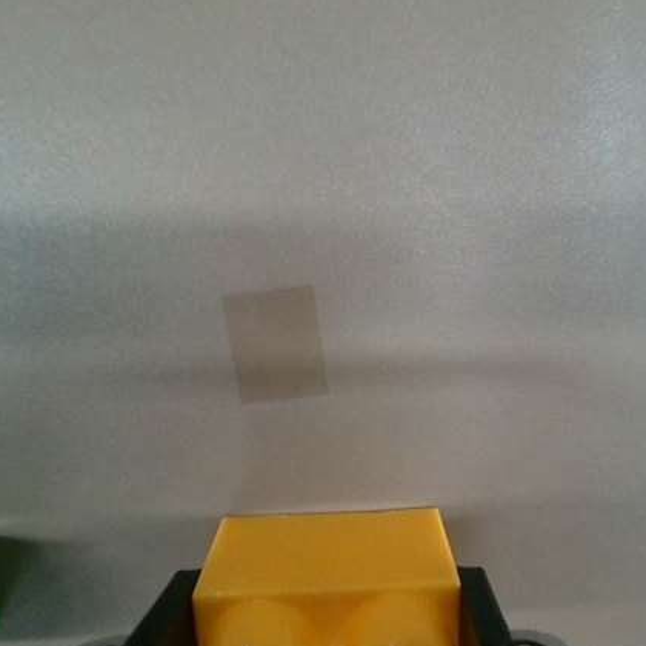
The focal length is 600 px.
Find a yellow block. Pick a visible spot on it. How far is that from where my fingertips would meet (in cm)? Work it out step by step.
Where the fingertips would meet: at (331, 593), depth ≈ 16.4 cm
Yellow block: at (325, 603), depth ≈ 13.8 cm
Ahead = object depth - fingertip depth = 13.8 - 16.4 = -2.6 cm
Right of the fingertips ≈ 0.0 cm
Down from the fingertips ≈ -0.8 cm
Distance = √(ahead² + right² + down²) = √((-2.6)² + 0.0² + (-0.8)²) = 2.7 cm
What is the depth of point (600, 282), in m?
0.162
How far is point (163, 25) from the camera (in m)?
0.142
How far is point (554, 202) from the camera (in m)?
0.156
